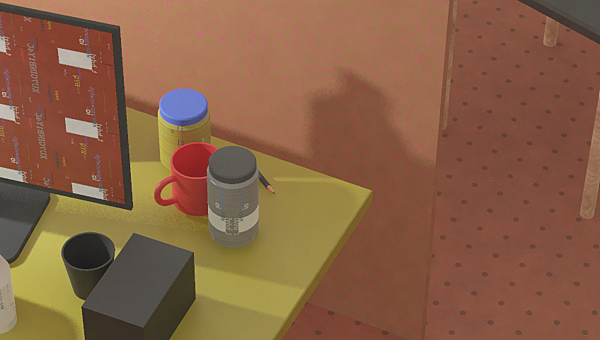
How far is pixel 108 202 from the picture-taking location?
2.621 metres

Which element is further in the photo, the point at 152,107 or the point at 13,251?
the point at 152,107

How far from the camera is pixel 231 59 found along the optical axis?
10.213ft

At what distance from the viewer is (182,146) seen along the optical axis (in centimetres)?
273.9

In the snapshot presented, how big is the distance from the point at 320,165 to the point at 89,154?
700 millimetres

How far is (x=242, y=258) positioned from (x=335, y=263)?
2.196 ft

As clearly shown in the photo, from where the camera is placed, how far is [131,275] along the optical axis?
251.5 centimetres

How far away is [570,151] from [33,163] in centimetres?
147.9

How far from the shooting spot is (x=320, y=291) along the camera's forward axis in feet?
11.146

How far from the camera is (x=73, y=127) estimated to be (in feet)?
8.320

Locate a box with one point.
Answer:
[141, 292]

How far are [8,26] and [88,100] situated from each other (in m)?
0.149

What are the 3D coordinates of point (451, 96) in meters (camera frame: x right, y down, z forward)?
(0.324, -0.156, 3.871)

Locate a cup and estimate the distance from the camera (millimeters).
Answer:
[87,261], 2632 millimeters

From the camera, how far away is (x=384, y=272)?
129.18 inches

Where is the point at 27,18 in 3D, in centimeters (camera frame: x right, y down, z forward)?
(-36.4, -20.3, 242.1)

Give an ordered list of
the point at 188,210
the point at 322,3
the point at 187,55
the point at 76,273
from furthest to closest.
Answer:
the point at 187,55, the point at 322,3, the point at 188,210, the point at 76,273

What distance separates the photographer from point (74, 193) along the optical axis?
262.7 cm

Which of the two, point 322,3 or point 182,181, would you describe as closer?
point 182,181
